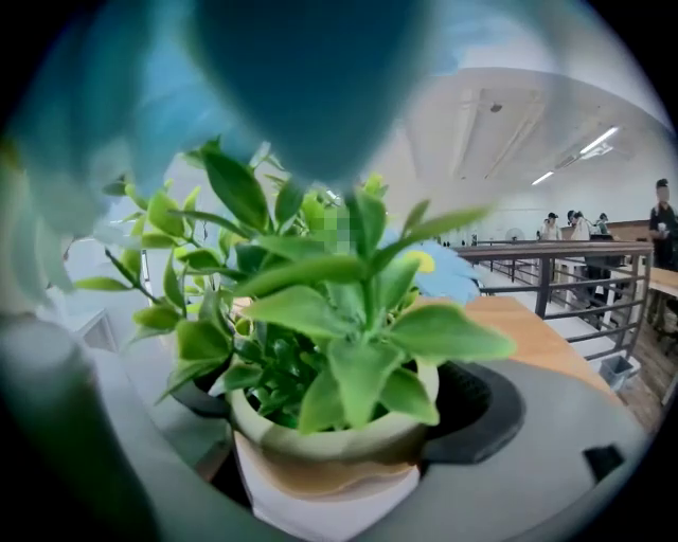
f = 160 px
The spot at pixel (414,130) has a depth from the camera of 292.0 cm.
